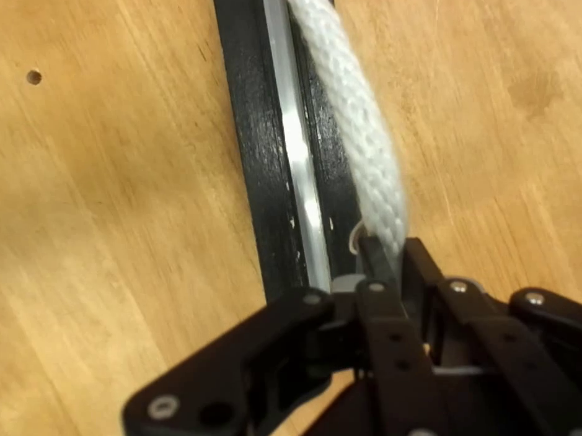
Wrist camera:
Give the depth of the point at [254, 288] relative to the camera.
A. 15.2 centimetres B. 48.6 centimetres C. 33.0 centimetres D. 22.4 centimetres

C. 33.0 centimetres

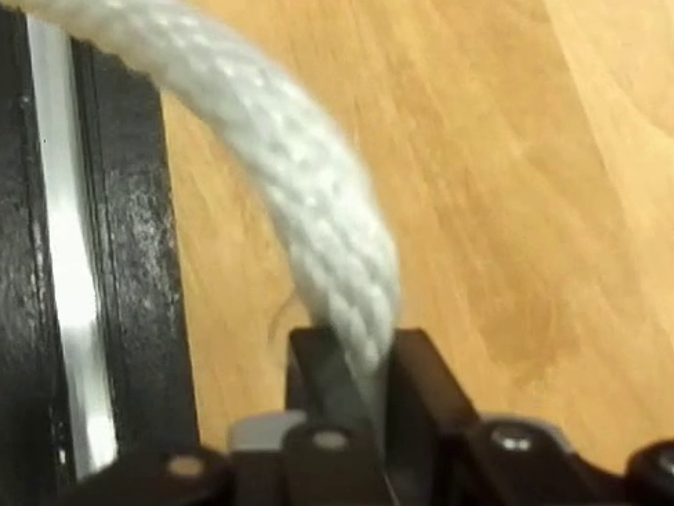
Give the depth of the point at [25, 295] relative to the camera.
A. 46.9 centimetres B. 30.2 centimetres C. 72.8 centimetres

B. 30.2 centimetres

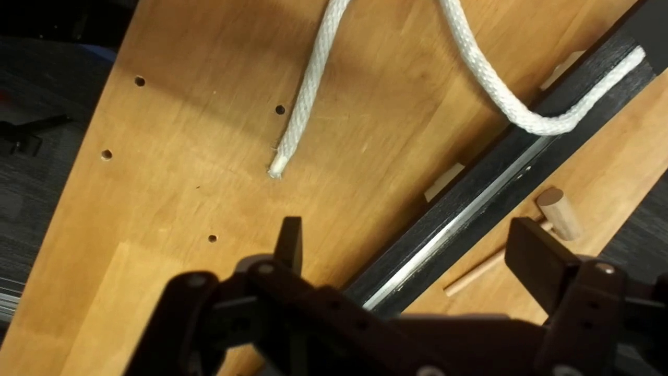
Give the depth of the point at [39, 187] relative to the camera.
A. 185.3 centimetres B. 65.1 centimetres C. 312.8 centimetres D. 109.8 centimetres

D. 109.8 centimetres

